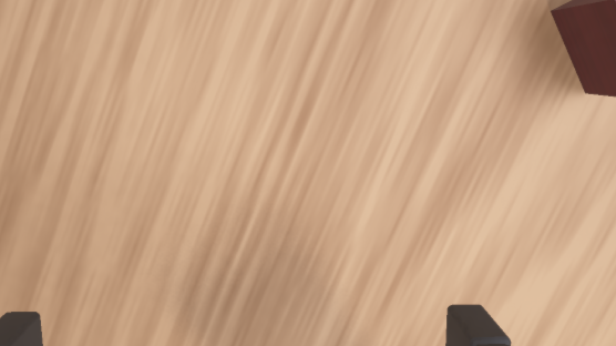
How does the arm need to move the fingertips, in the gripper frame, to reach the point at x=160, y=344? Left: 4.5 centimeters, down: 5.5 centimeters, forward: 9.3 centimeters
How long is a straight line from the fingertips to the point at x=217, y=250? 9.4 centimeters
How far are the pincers' tips from the point at x=582, y=170? 16.6 centimeters
